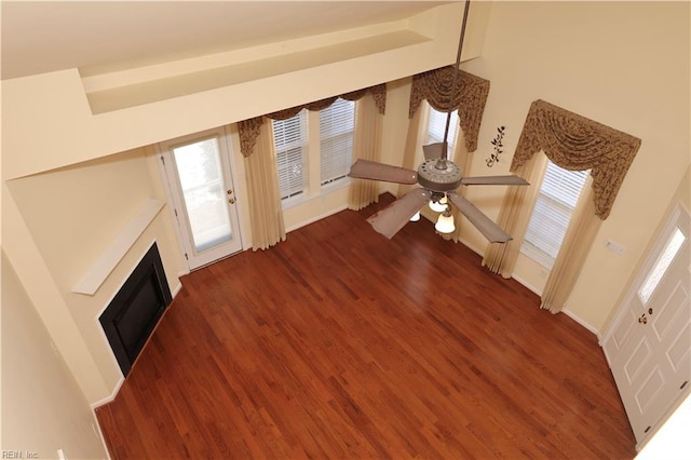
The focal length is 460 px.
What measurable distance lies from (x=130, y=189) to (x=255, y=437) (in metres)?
2.95

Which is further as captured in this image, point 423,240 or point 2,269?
point 423,240

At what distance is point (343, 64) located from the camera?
4754 millimetres

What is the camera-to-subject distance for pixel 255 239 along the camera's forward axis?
6871 mm

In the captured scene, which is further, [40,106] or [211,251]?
[211,251]

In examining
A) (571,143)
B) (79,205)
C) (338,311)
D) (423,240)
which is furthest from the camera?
(423,240)

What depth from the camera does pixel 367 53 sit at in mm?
4996

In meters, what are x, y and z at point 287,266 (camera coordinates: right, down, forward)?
(-0.84, 0.53, 6.74)

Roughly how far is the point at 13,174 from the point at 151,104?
43.7 inches

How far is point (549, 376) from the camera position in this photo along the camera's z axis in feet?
17.7

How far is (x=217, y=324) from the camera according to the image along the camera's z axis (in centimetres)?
585

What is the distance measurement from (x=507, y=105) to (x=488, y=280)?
2.43 meters

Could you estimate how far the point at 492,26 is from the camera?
5.64 meters

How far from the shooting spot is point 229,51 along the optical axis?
4.43m

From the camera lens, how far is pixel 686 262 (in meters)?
4.36

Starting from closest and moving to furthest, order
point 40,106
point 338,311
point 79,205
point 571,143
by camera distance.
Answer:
point 40,106 → point 79,205 → point 571,143 → point 338,311

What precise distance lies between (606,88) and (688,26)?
34.1 inches

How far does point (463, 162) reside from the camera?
259 inches

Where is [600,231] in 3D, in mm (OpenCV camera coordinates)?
(2950, 19, 5336)

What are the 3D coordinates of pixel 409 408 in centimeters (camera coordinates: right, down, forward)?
(70, 195, 503)

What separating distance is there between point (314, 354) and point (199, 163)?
2.83m

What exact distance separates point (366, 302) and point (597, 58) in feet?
12.7

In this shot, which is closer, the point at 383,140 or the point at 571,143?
the point at 571,143
